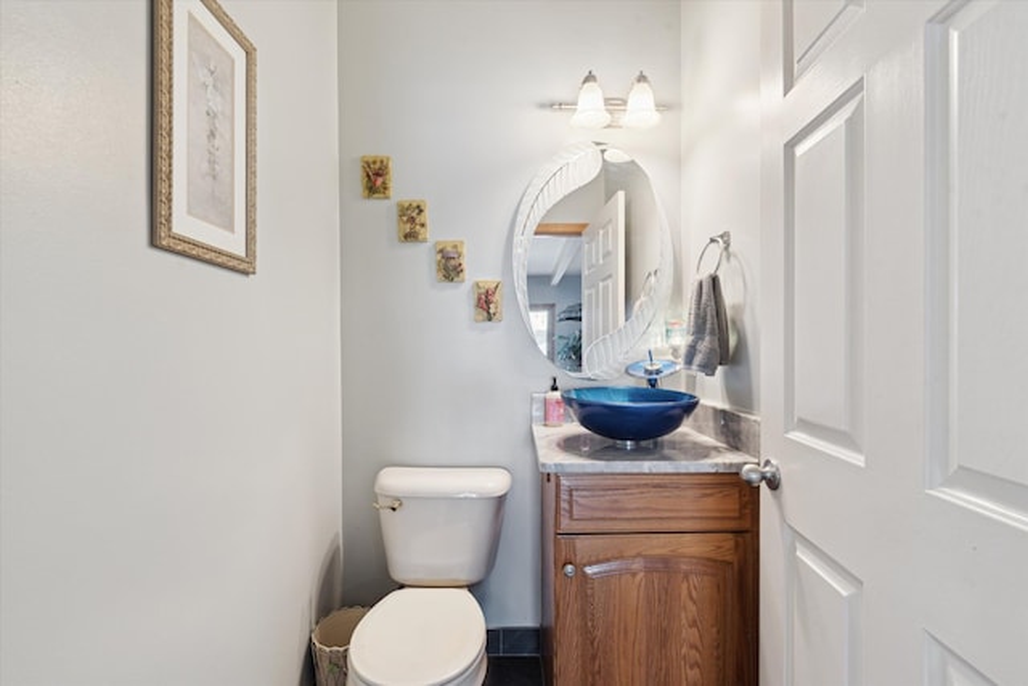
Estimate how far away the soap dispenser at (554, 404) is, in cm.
180.3
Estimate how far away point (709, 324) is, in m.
1.457
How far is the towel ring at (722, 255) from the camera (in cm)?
153.7
